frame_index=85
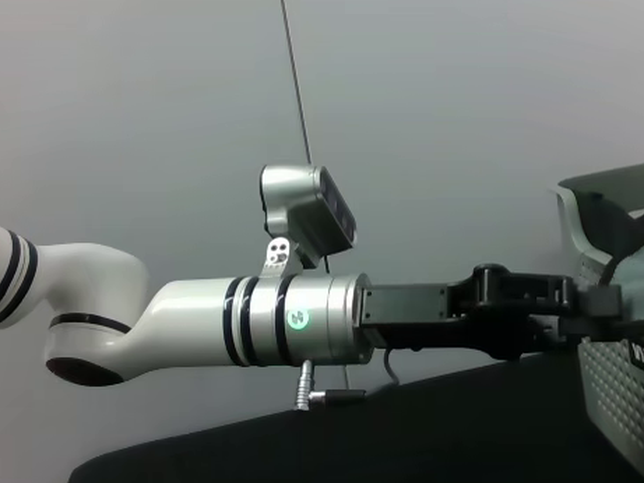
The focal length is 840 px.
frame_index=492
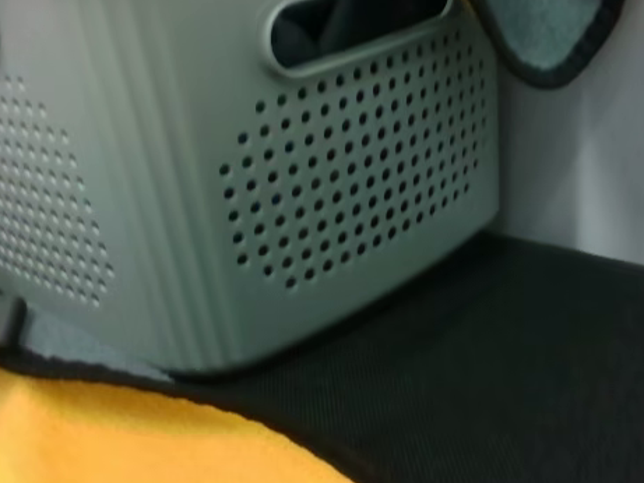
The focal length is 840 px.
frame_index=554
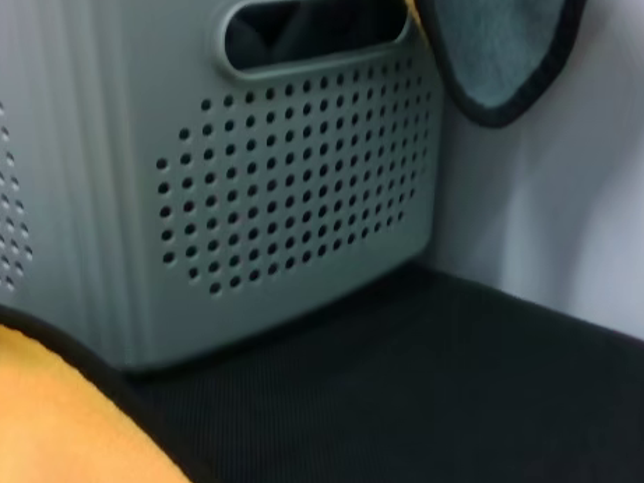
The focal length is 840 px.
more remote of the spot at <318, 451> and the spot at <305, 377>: the spot at <305, 377>
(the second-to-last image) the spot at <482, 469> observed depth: 305 millimetres
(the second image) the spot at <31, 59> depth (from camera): 327 millimetres
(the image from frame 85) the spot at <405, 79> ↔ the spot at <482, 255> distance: 184 millimetres
